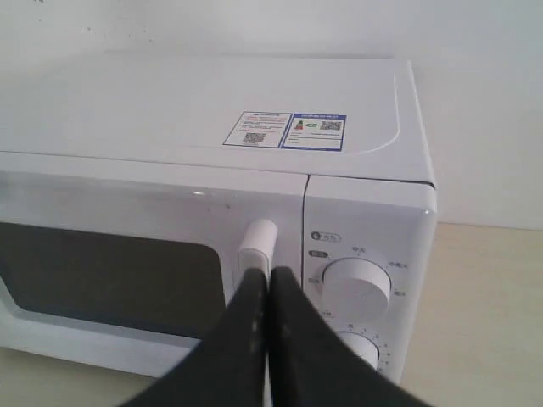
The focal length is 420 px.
Operator: What's the distance from my viewpoint to the handle located at (x=254, y=242)? [mm] Digits only.
Robot: 259
